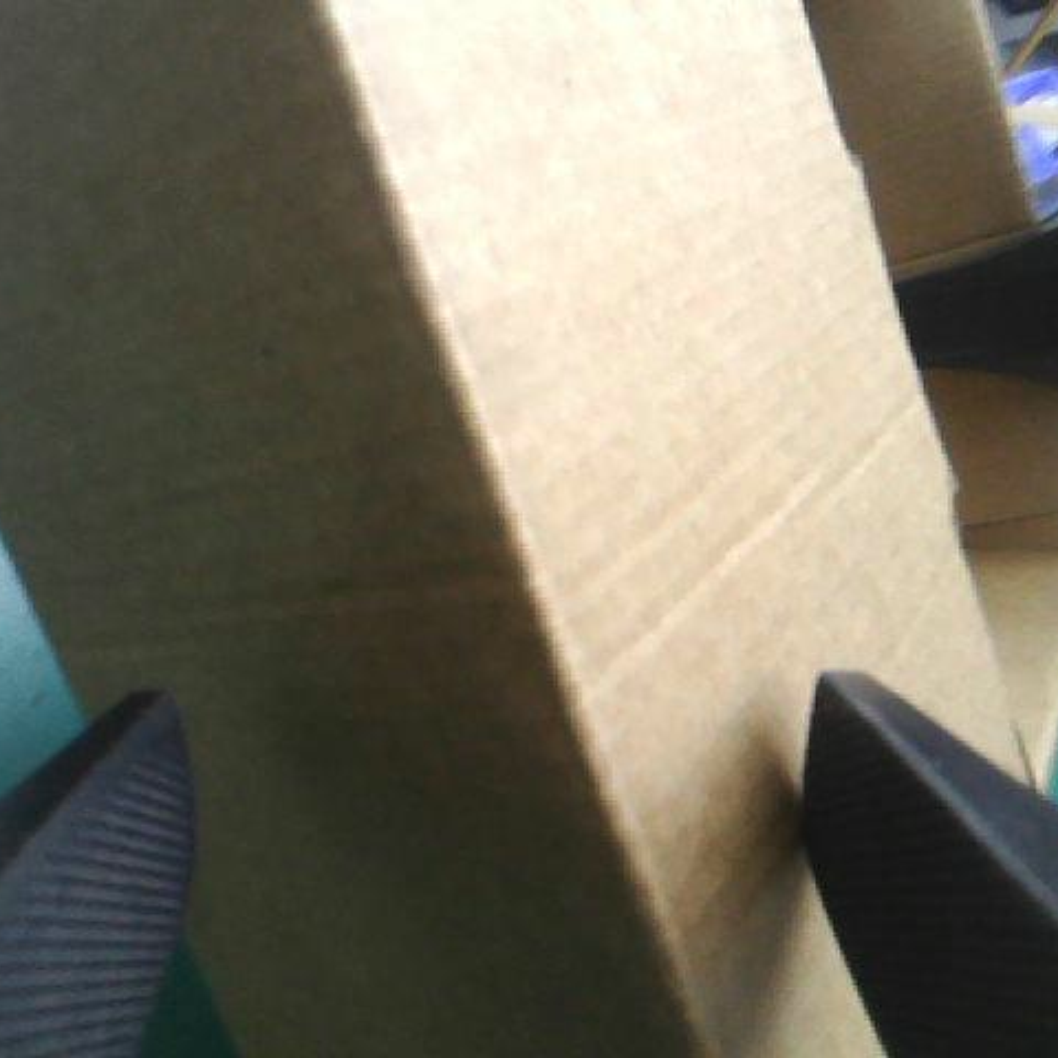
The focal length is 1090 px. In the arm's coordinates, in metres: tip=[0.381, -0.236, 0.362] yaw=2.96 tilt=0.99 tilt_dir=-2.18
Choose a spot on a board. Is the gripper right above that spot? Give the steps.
Board: pixel (452, 441)
Going straight down, the gripper lands at: (499, 760)
Error right in the image ≈ -0.024 m
Error up in the image ≈ 0.017 m
Image right, in the arm's axes = (cos(yaw), sin(yaw)) = (cos(2.96), sin(2.96)) = (-0.984, 0.181)
Image up, in the arm's axes = (-sin(yaw), cos(yaw)) = (-0.181, -0.984)
Move = error right × image right + error up × image up = -0.024 × (-0.984, 0.181) + 0.017 × (-0.181, -0.984) = (0.021, -0.021) m
Goal = tip + move = (0.381, -0.236) + (0.021, -0.021) = (0.402, -0.257) m
Length of the move = √(0.021² + (-0.021)²) = 0.030 m
Lined up (within 0.02 m)? 0.030 ≥ 0.02, so no
